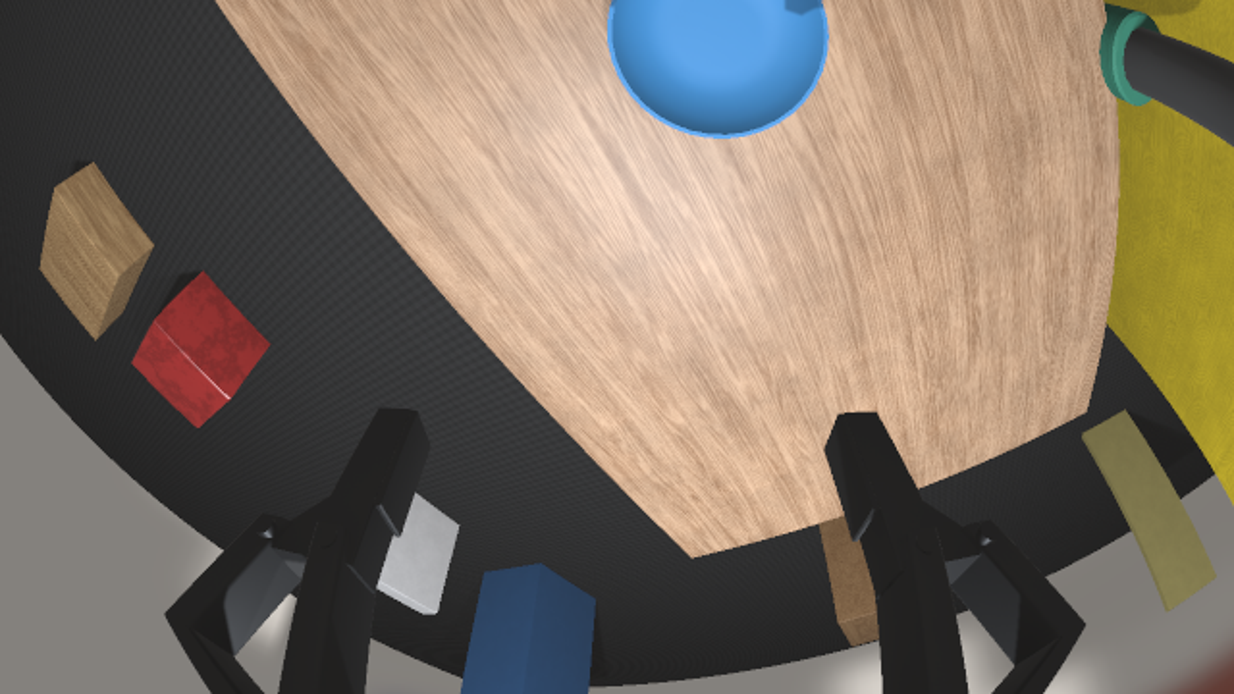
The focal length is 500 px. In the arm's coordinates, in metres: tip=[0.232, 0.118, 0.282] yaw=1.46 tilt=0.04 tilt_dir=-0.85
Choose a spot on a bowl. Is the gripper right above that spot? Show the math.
Bowl: at (718, 60)
Going straight down, the gripper lands at: (639, 112)
Gap right in the picture ≈ 0.053 m
Gap up in the picture ≈ 0.042 m
Picture right, in the arm's axes = (cos(yaw), sin(yaw)) = (cos(1.46), sin(1.46)) = (0.111, 0.994)
Picture up, in the arm's axes = (-sin(yaw), cos(yaw)) = (-0.994, 0.111)
Move = gap right · picture right + gap up · picture up = 0.053 · (0.111, 0.994) + 0.042 · (-0.994, 0.111) = (-0.036, 0.057) m
Target = tip + move = (0.232, 0.118) + (-0.036, 0.057) = (0.196, 0.175) m
Length of the move = √((-0.036)² + 0.057²) = 0.067 m
Lined up (within 0.02 m)? 0.067 ≥ 0.02, so no
